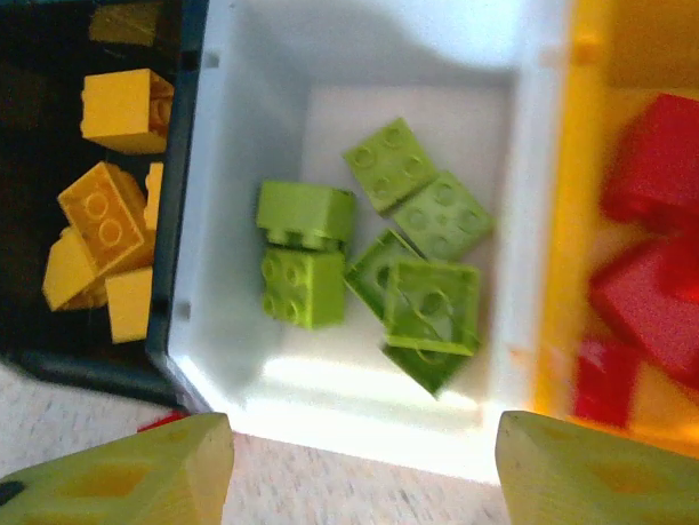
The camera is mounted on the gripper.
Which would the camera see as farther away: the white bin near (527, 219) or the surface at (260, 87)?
The surface at (260, 87) is the farther one.
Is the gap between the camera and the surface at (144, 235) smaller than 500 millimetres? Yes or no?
Yes
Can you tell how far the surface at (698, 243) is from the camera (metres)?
0.150 metres, roughly.
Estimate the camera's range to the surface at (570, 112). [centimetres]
I'd estimate 12.7 centimetres.
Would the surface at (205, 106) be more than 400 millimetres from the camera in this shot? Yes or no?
No
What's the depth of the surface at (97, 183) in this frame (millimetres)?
It's roughly 224 millimetres from the lens.
